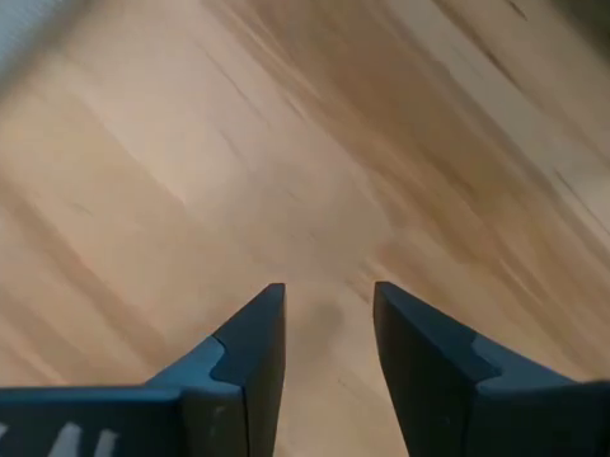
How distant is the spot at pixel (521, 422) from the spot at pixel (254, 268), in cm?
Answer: 8.3 cm.
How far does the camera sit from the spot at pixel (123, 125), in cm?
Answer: 11.6 cm.
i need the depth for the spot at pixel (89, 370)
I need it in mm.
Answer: 125 mm.
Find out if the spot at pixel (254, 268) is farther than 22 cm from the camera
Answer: No.
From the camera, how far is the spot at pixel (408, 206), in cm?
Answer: 11.7 cm.
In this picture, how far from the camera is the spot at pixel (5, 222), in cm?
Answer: 12.0 cm.
